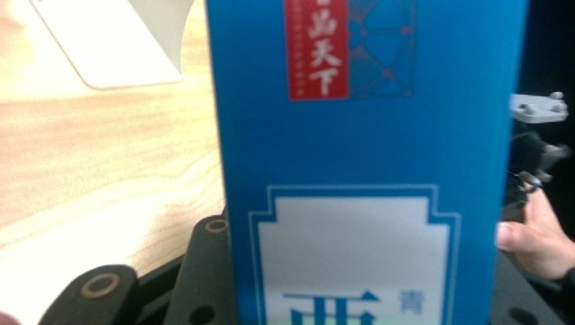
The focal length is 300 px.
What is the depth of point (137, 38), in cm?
28.3
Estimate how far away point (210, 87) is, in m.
0.310
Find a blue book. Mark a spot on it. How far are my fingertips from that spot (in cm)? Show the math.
Where the fingertips would meet: pixel (313, 182), depth ≈ 11.4 cm
Blue book: pixel (364, 84), depth ≈ 4.2 cm
Forward = object depth - fingertip depth = 4.2 - 11.4 = -7.2 cm
Right of the fingertips ≈ 0.1 cm
Down from the fingertips ≈ -1.9 cm
Distance = √(forward² + right² + down²) = √((-7.2)² + 0.1² + (-1.9)²) = 7.4 cm
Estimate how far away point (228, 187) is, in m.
0.048
